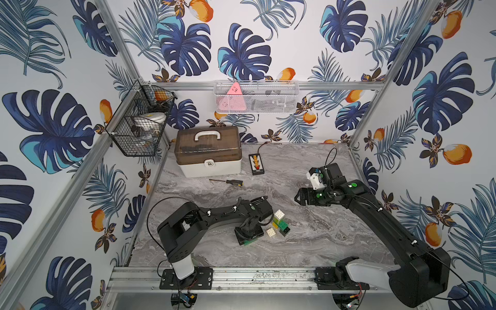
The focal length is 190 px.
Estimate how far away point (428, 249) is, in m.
0.42
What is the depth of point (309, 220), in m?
0.92
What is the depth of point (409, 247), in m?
0.42
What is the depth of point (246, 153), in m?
1.17
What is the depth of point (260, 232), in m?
0.77
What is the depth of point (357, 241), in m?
0.85
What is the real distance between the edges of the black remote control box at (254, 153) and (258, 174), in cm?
14.1
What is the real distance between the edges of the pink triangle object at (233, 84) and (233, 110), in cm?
11.8
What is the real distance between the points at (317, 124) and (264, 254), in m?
0.78
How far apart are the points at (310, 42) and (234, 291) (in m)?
1.05
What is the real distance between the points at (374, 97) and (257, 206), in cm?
84.3
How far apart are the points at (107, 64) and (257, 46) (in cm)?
60.5
